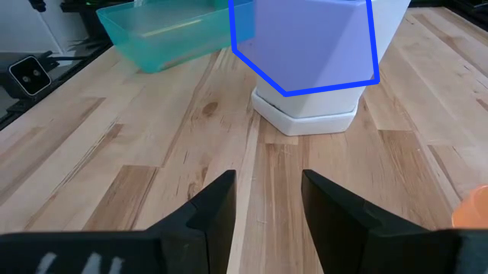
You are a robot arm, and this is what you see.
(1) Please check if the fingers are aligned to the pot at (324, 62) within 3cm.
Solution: Nope.
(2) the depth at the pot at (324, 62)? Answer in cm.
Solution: 20.6cm.
